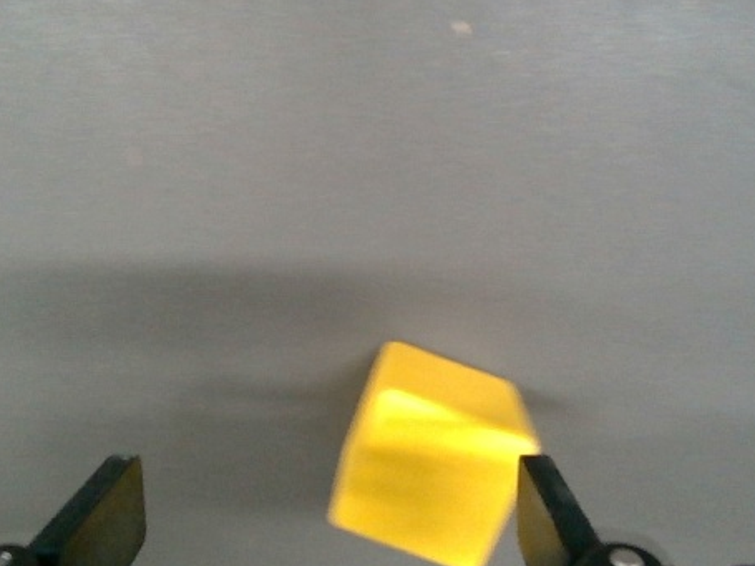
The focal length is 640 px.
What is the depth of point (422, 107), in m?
0.228
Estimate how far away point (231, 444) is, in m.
0.251
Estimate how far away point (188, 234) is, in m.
0.240
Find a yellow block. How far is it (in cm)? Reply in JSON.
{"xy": [442, 430], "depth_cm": 19.2}
